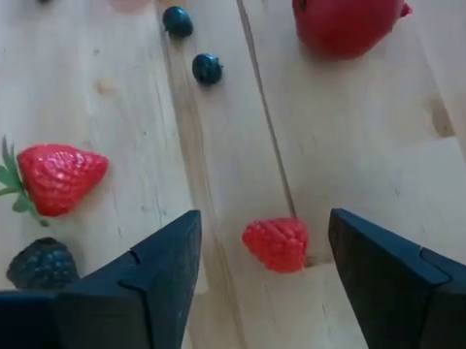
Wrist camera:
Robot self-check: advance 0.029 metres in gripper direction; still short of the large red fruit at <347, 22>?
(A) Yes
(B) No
(A)

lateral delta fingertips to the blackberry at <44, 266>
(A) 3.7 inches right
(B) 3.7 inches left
(B)

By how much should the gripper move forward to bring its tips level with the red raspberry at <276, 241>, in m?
0.014 metres.

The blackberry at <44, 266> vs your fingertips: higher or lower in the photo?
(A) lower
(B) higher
(A)

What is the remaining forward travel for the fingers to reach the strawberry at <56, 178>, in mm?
22 millimetres.

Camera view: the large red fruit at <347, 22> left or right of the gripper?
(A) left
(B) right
(B)

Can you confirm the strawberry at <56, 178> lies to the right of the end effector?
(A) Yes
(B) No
(B)

